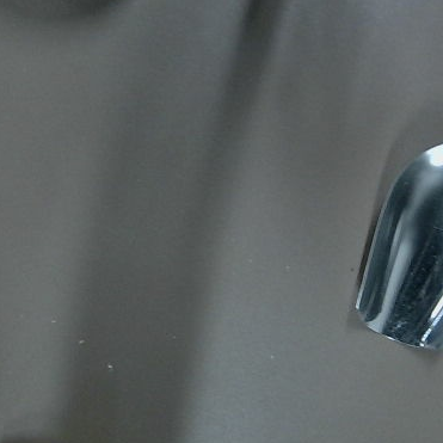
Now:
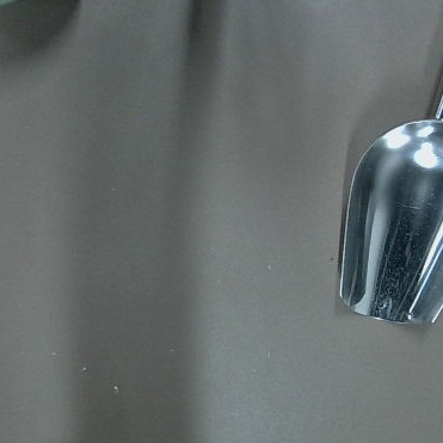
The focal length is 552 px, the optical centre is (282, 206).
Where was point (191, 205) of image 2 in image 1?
[219, 192]
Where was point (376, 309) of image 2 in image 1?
[390, 329]
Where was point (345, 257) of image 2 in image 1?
[368, 271]
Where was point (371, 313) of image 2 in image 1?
[385, 332]
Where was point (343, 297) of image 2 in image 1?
[358, 311]
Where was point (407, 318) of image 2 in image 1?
[421, 342]
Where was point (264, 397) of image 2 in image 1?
[260, 401]
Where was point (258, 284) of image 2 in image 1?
[273, 284]
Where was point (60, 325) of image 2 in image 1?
[65, 292]
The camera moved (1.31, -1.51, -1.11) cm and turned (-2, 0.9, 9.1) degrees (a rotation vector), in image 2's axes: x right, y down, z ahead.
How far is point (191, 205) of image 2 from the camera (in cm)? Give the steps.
Same point in image 1: (219, 192)
Lens distortion: small
Corrected for the turn = (219, 192) rotated by (2, -0.9, -9.1) degrees = (207, 184)
Disparity in y = 184 - 205 = -21 px
Pixels from centre = 184 - 206 = -22 px
Depth = (focal length · move down - pixels from centre · move ahead) / disparity = (552 · (-1.51) - (-22) · (-1.11)) / (-21) = (-833.52 - 24.42) / (-21) = -857.94 / (-21) = 40.9 cm
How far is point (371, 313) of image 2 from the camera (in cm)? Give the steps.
Same point in image 1: (385, 332)
Lens distortion: small
Corrected for the turn = (385, 332) rotated by (2, -0.9, -9.1) degrees = (392, 295)
Disparity in x = 392 - 371 = 21 px
Pixels from centre = 392 - 282 = 110 px
Depth = (focal length · move right - pixels from centre · move ahead) / disparity = (552 · 1.31 - 110 · (-1.11)) / 21 = (723.12 - (-122.1)) / 21 = 845.22 / 21 = 40.2 cm
